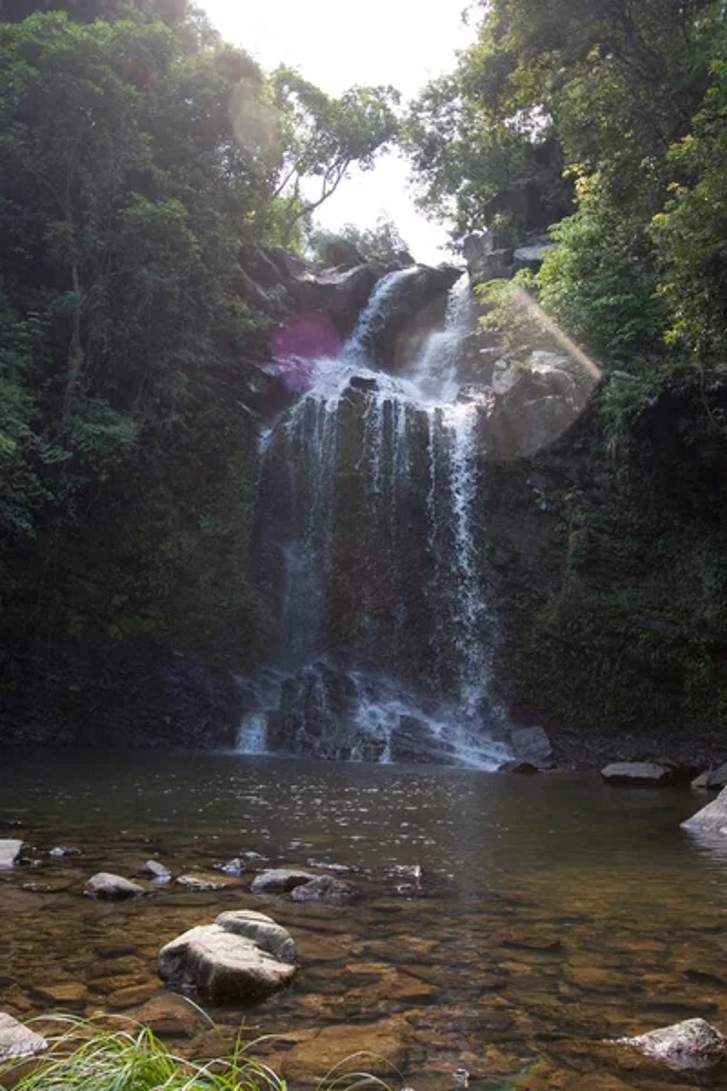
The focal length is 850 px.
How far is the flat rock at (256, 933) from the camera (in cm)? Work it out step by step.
Edges: (219, 914), (296, 958)
Real span ≈ 42.1 cm
Apparent span = √((296 − 219)² + (958 − 914)²) = 89 px
Depth = focal length × real span / apparent span = 850 × 42.1 / 89 = 402.1 cm
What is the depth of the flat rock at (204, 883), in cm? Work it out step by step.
Edges: (175, 879), (226, 888)
Real span ≈ 33.2 cm
Apparent span = √((226 − 175)² + (888 − 879)²) = 52 px
Depth = focal length × real span / apparent span = 850 × 33.2 / 52 = 542.7 cm
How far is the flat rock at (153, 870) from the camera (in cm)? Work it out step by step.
Edges: (143, 864), (171, 880)
Real span ≈ 21.3 cm
Apparent span = √((171 − 143)² + (880 − 864)²) = 32 px
Depth = focal length × real span / apparent span = 850 × 21.3 / 32 = 565.8 cm
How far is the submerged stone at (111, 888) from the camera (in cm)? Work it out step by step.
Edges: (86, 882), (145, 893)
Real span ≈ 36.3 cm
Apparent span = √((145 − 86)² + (893 − 882)²) = 60 px
Depth = focal length × real span / apparent span = 850 × 36.3 / 60 = 514.2 cm
